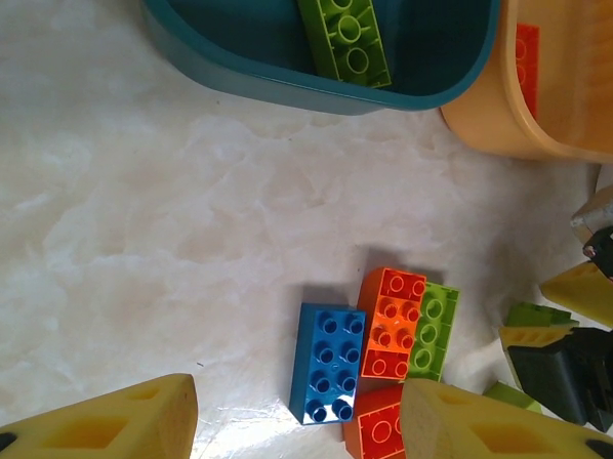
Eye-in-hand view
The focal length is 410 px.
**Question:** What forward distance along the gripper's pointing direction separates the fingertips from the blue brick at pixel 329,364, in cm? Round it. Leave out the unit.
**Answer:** 10

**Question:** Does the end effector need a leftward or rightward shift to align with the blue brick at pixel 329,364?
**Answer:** right

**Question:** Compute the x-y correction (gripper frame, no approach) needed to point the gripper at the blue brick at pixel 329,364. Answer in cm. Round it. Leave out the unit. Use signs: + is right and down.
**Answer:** [2, 8]

